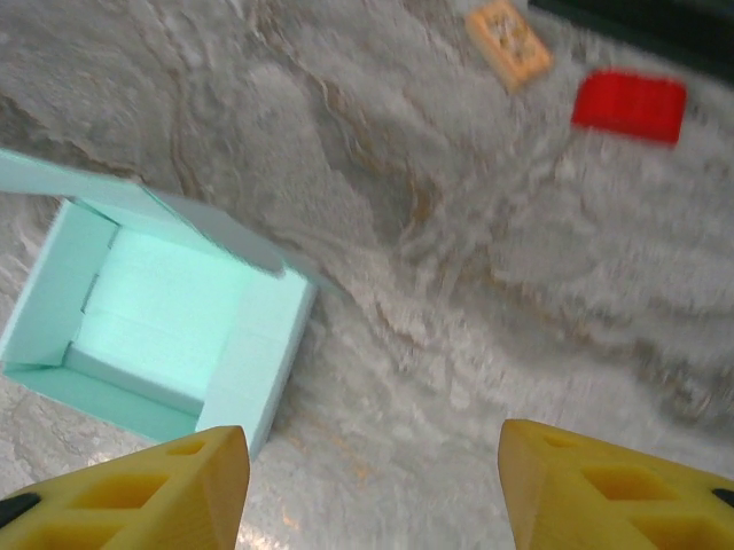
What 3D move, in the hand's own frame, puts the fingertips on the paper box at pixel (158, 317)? Left: 0.134 m / down: 0.073 m / forward: 0.176 m.
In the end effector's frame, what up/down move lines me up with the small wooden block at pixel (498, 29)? Up: 0.094 m.
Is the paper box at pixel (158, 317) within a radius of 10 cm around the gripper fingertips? No.
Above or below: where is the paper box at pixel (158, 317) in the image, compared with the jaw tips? Above.
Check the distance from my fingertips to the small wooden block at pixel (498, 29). 0.288 m.
